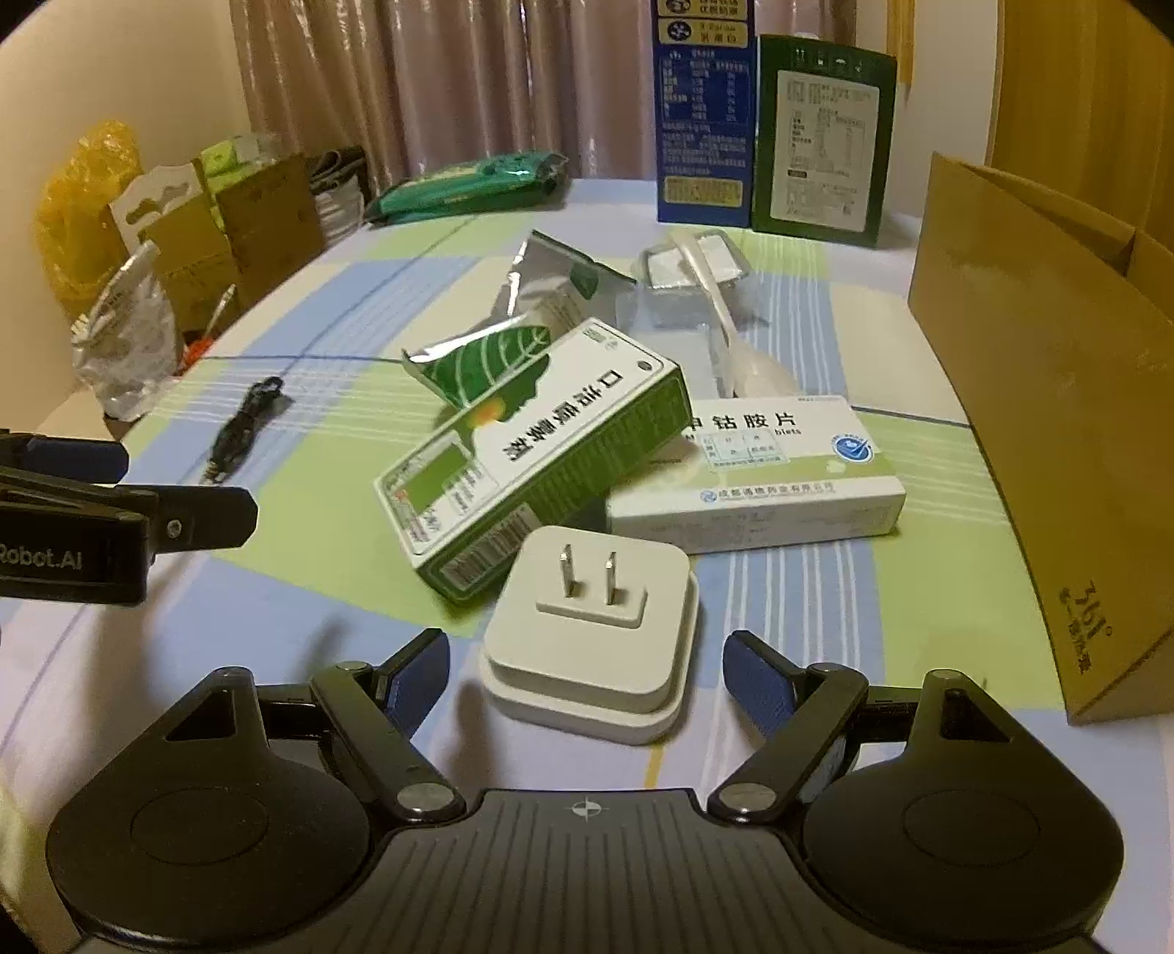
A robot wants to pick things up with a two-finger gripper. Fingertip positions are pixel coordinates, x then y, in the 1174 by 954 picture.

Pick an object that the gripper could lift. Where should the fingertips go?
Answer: [[212, 435], [268, 426]]

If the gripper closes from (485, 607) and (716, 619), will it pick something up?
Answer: Yes

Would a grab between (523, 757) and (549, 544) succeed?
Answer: No

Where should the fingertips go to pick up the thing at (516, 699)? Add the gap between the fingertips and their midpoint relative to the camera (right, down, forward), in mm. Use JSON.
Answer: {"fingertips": [[478, 625], [722, 664]], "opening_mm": 81, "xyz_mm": [4, 44, 174]}

